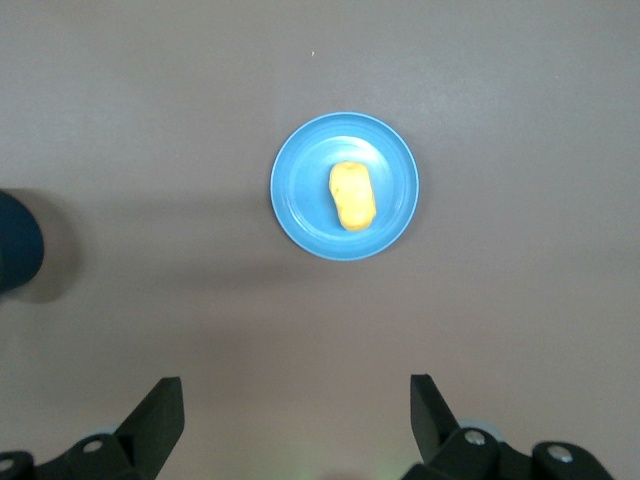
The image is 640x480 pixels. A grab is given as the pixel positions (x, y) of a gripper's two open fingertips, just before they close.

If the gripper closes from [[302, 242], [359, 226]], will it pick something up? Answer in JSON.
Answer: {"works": false, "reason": "finger_hits_object"}

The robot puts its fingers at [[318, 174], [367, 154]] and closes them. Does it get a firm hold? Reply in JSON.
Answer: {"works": false, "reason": "slips"}

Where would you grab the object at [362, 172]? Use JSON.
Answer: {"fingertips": [[326, 200], [379, 187]]}

